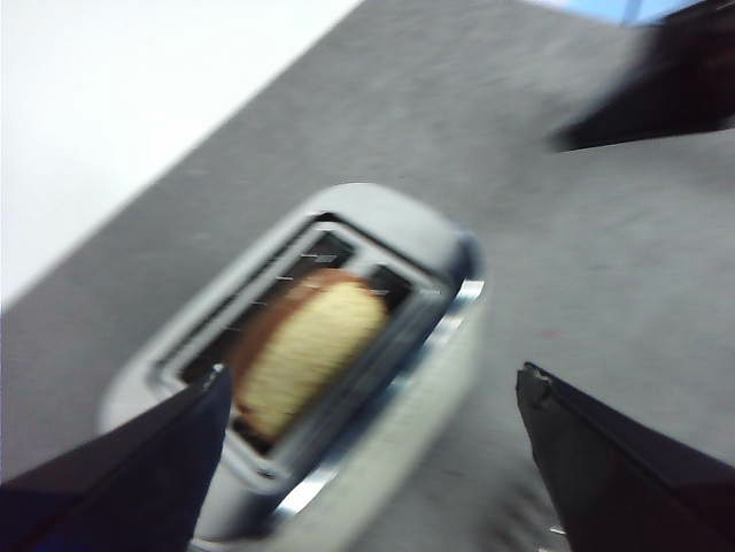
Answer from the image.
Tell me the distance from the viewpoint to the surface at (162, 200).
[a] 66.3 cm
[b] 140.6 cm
[a] 66.3 cm
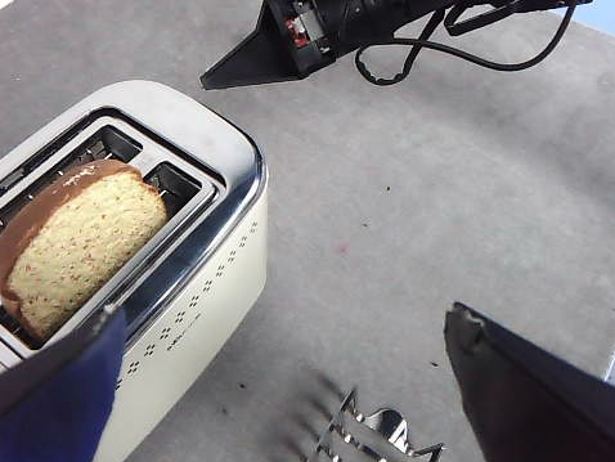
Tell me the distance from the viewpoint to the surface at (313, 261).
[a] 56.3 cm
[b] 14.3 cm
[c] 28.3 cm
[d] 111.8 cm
[a] 56.3 cm
